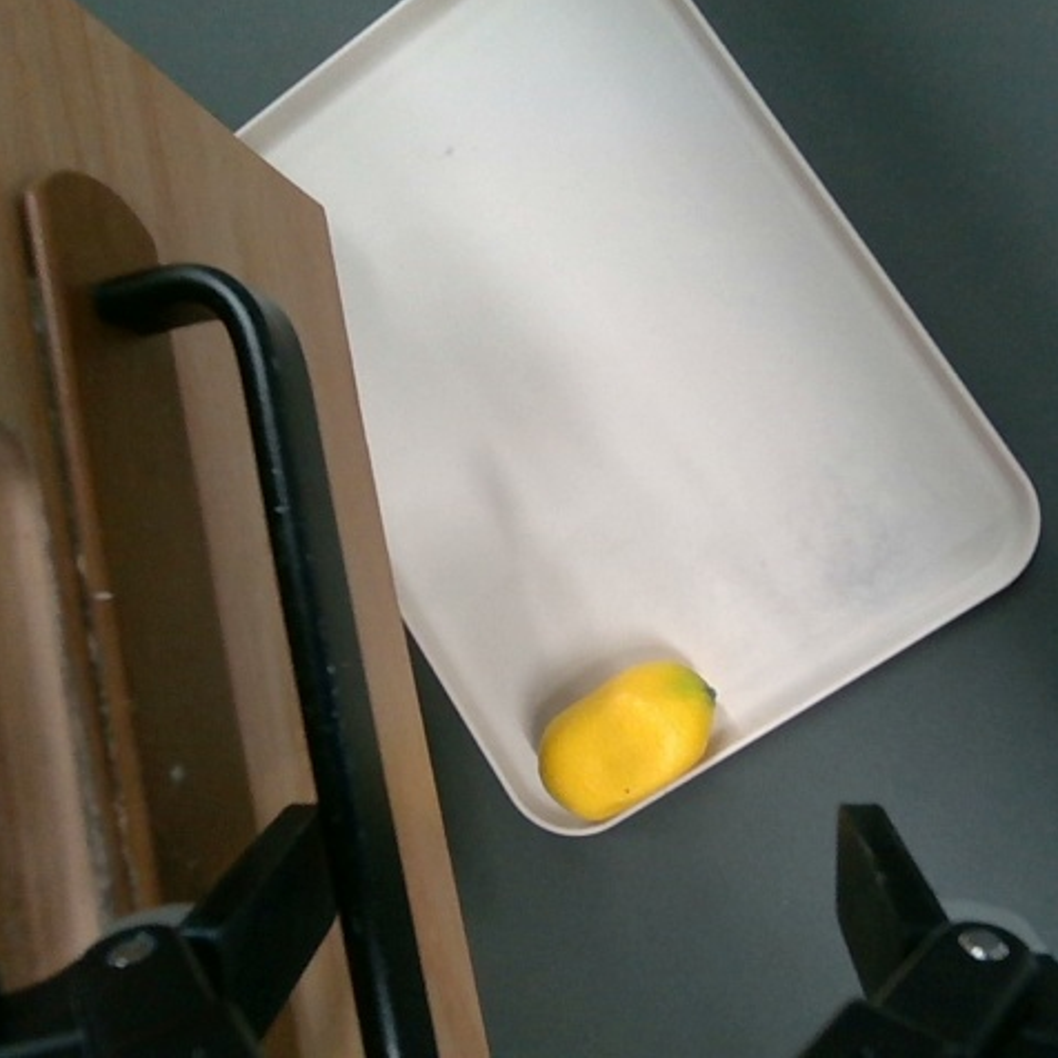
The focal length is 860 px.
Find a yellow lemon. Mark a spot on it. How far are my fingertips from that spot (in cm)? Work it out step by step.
Where the fingertips would meet: pixel (576, 819), depth ≈ 15.5 cm
Yellow lemon: pixel (632, 736), depth ≈ 35.4 cm
Forward = object depth - fingertip depth = 35.4 - 15.5 = 19.9 cm
Right of the fingertips ≈ 1.0 cm
Down from the fingertips ≈ 3.4 cm
Straight-line distance = √(forward² + right² + down²) = √(19.9² + 1.0² + 3.4²) = 20.2 cm
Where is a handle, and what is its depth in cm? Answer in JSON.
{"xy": [167, 296], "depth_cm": 14.7}
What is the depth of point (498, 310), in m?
0.412
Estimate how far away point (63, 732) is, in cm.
12.8
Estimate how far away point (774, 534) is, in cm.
38.9
